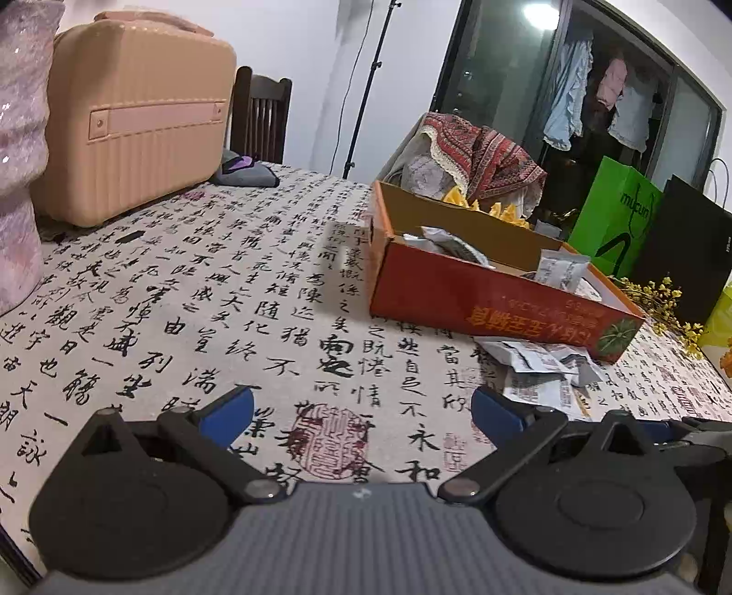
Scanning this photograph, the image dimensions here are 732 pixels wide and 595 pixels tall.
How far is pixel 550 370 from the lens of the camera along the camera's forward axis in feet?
0.761

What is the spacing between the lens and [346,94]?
1.569 meters

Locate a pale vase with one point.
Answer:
[18, 151]

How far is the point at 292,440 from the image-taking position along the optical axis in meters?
0.170

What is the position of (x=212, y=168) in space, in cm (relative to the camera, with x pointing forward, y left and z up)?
(47.1, 23.7, 21.6)

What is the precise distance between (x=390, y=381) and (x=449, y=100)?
2018 mm

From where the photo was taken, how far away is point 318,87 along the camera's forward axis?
143.6cm

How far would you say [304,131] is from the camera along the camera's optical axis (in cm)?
150.7

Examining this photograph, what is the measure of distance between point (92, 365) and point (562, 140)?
289.8 cm

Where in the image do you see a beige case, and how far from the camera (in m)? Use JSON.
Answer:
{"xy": [133, 119], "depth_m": 0.266}

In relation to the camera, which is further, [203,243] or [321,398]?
[203,243]

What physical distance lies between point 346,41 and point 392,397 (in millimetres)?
1901

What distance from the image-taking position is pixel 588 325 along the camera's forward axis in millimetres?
299

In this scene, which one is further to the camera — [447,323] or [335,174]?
[335,174]

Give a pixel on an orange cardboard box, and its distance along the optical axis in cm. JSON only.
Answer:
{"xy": [494, 306], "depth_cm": 28.5}

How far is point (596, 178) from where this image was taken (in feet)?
1.959

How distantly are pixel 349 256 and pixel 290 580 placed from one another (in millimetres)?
358

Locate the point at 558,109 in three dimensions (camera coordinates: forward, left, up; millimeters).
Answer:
(1996, -1501, 1507)

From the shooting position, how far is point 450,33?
57.43 inches

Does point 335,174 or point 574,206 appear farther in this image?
point 574,206
